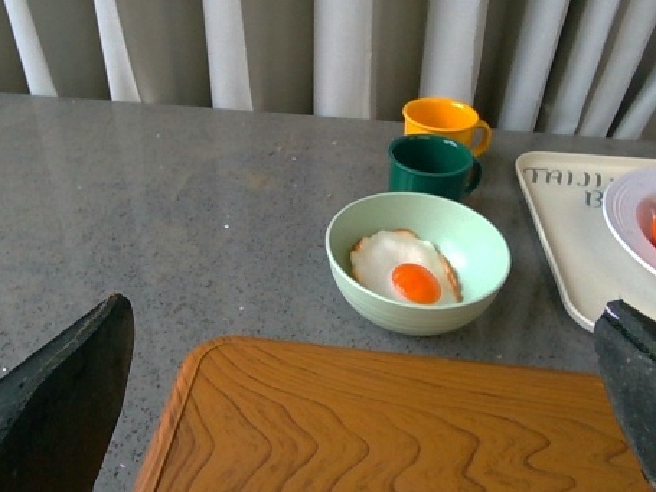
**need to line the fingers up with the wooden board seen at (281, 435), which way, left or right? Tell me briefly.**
Left, I think.

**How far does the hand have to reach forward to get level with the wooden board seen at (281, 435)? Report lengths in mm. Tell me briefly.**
138 millimetres in the pointing direction.

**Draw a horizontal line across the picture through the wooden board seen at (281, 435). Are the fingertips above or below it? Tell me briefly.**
The fingertips appear above the wooden board seen at (281, 435) in the picture.

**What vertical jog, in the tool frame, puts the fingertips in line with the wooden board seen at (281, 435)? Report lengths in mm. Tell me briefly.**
You need 214 millimetres down.

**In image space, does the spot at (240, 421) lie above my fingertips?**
No.

